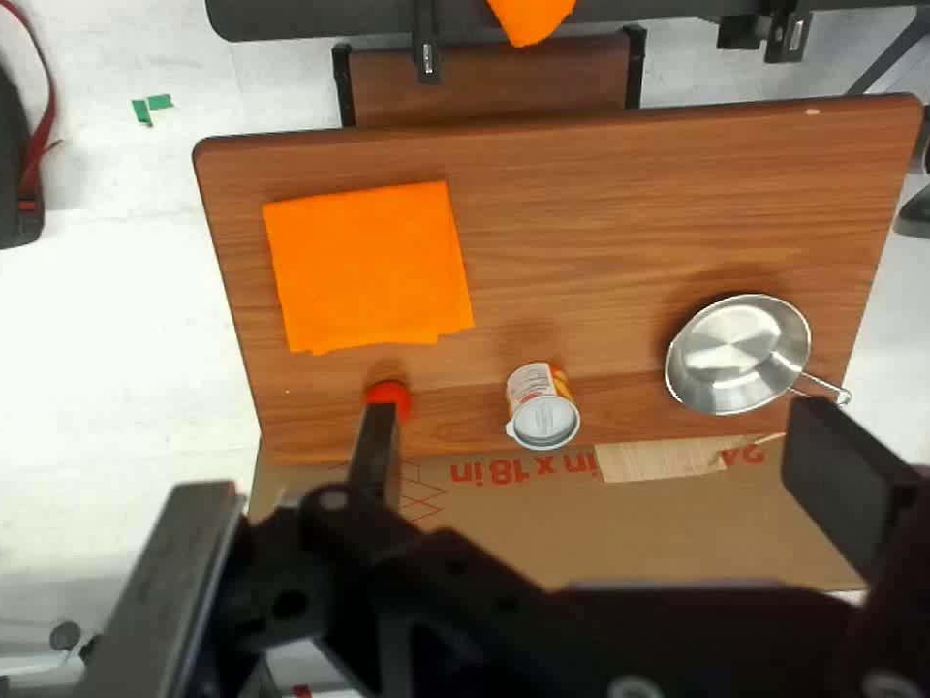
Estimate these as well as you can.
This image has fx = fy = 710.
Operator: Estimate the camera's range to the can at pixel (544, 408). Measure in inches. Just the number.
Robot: 24.8
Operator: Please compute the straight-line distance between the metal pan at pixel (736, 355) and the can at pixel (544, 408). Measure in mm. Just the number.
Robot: 190
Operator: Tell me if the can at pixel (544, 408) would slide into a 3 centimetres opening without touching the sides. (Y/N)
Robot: N
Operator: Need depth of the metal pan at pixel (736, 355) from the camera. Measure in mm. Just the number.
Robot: 661
